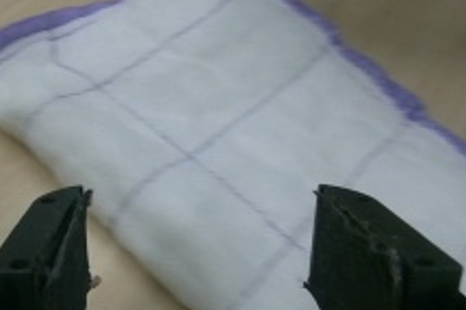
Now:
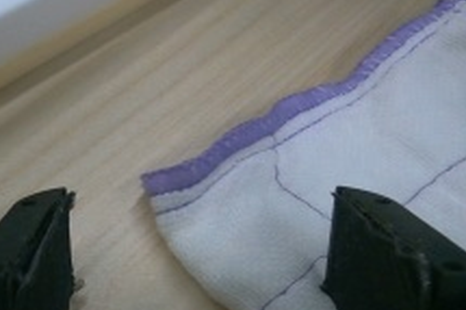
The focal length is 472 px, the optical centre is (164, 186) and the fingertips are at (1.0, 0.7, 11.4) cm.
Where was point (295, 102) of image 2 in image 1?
[71, 12]
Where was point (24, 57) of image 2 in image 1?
out of view
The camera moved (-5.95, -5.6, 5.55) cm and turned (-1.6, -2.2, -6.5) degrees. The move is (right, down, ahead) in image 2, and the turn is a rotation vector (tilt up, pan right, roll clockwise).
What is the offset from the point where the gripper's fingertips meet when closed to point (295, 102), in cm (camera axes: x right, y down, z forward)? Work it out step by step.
In image 1: (71, 12)
Lens distortion: small
With the camera's turn undone = (71, 12) rotated by (1.6, 2.2, 6.5) degrees = (110, -10)
Shift in x = 110 - 295 = -185 px
Pixels from centre = 110 - 164 = -54 px
Depth = (focal length · move right - pixels from centre · move ahead) / shift = (472 · (-5.95) - (-54) · 5.55) / (-185) = (-2808.4 - (-299.7)) / (-185) = -2508.7 / (-185) = 13.6 cm
Right of the camera = (x - centre x) · depth / focal length = (295 - 164) · 13.6 / 472 = 3.8 cm
Down from the camera = (y - centre y) · depth / focal length = (102 - 186) · 13.6 / 472 = -2.4 cm
From the fingertips = (right, down, depth) - fingertips = (3.8, -2.4, 13.6) - (1.0, 0.7, 11.4) = (2.8, -3.1, 2.2) cm
Between the fingers? no
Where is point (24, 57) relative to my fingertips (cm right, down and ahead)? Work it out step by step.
In image 1: out of view, so can't triangulate
Depth by eye ≈ 13.6 cm
Right of the camera = (x - centre x) · depth / focal length = (24 - 164) · 13.6 / 472 = -4.0 cm
Down from the camera = (y - centre y) · depth / focal length = (57 - 186) · 13.6 / 472 = -3.7 cm
From the fingertips = (right, down, depth) - fingertips = (-4.0, -3.7, 13.6) - (1.0, 0.7, 11.4) = (-5.0, -4.4, 2.2) cm
Between the fingers? no
